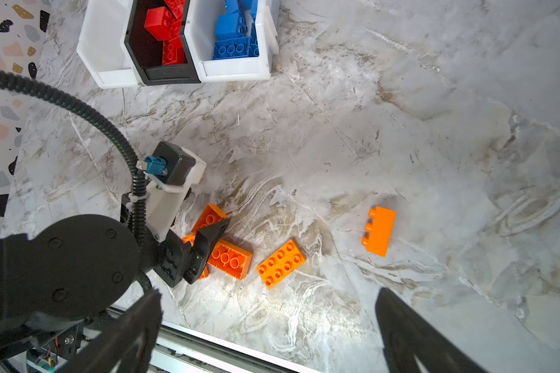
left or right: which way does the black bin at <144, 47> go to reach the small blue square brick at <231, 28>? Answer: right
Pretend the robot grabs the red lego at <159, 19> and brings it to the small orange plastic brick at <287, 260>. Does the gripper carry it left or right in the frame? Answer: right
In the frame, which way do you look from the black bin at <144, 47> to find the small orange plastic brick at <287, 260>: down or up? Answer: down
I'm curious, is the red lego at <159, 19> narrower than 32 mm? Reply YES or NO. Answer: NO
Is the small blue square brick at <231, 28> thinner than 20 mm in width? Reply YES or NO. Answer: NO
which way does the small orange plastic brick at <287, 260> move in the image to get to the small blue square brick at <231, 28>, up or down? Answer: up
